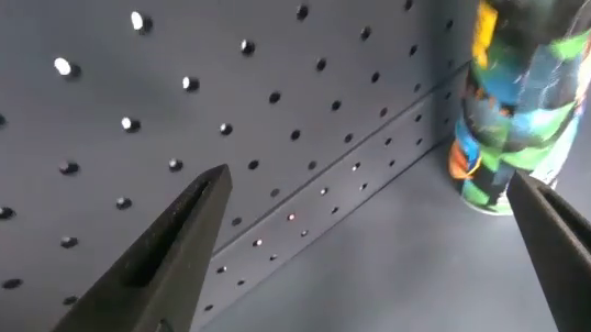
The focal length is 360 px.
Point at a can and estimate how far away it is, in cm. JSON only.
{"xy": [536, 39], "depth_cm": 13.8}
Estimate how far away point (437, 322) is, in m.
0.198
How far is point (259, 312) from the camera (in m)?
0.222
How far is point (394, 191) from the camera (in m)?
0.247
